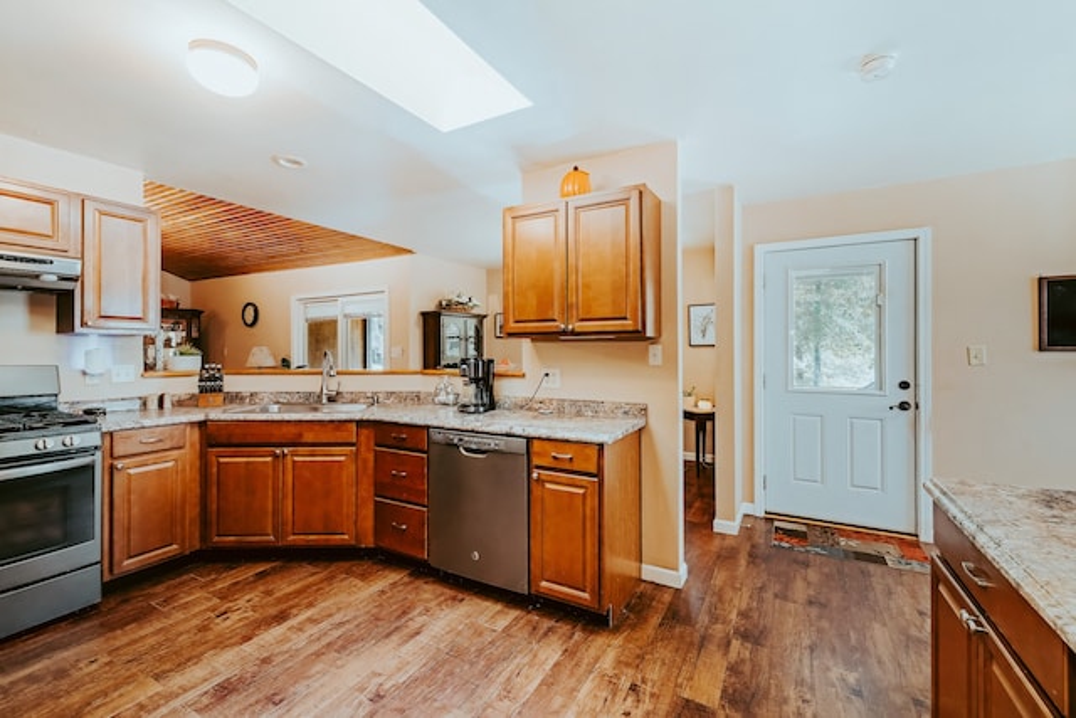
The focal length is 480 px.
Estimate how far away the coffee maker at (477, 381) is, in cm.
288.5
